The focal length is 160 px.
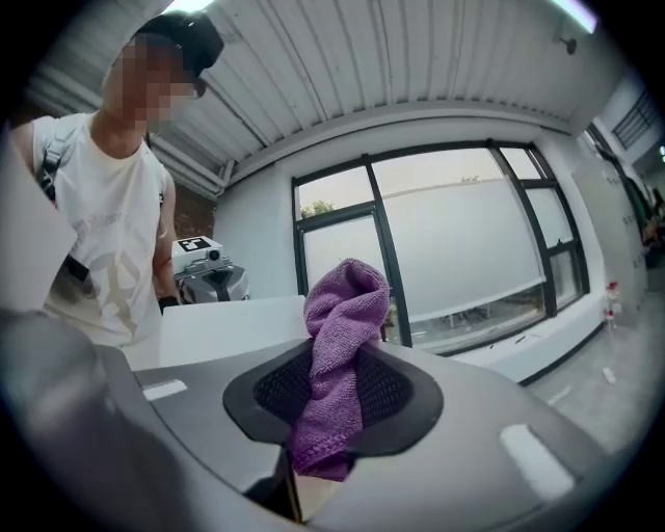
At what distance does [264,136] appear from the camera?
4.748ft

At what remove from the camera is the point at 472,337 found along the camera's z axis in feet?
3.585

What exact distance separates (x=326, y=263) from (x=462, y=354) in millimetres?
1496

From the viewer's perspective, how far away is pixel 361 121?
1267mm

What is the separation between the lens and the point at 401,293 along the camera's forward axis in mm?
1251

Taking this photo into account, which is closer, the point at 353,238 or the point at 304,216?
the point at 353,238

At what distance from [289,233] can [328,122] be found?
4.290ft

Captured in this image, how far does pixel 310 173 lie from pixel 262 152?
2.158ft

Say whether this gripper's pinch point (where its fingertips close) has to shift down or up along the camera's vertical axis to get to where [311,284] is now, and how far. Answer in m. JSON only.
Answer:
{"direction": "down", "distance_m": 0.162}

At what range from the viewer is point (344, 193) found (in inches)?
65.17

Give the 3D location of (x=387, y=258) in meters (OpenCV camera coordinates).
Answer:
(0.454, -0.042, 1.354)

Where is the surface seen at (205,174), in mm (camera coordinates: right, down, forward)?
(-1489, -1017, 1348)

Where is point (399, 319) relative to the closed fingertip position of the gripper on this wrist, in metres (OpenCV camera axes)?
(0.552, 0.431, 1.145)

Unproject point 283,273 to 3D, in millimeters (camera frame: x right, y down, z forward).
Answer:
(-487, 100, 1417)

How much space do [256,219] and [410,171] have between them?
1.781 metres

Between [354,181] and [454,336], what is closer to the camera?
[454,336]

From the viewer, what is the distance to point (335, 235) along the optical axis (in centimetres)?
157.7

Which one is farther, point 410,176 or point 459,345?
point 410,176

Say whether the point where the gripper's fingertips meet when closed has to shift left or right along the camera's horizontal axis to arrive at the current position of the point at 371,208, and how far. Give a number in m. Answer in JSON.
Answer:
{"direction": "right", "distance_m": 0.350}

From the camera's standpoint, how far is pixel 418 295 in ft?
4.229

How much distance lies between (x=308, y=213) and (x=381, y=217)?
2.749 ft

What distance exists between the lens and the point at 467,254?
3.936ft

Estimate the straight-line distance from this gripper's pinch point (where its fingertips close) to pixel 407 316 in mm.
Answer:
1322

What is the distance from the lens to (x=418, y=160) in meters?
1.486

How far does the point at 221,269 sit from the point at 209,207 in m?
2.284
